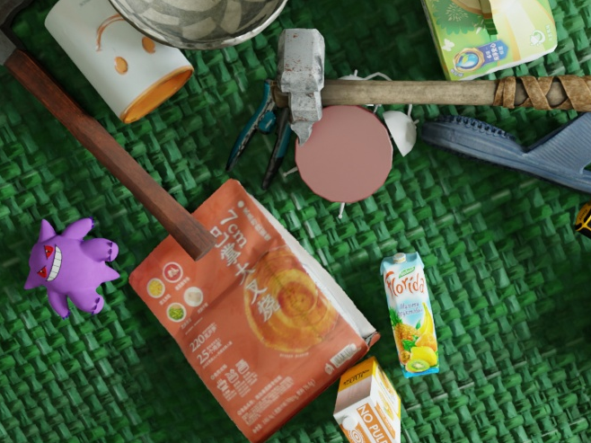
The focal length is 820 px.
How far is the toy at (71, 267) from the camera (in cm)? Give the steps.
Edge pixels: (88, 217), (88, 313)
True size ≈ 9.5 cm
Size in the image = 313 - 217 = 96 px
Depth = focal length × true size / size in the image = 820 × 9.5 / 96 = 81.1 cm
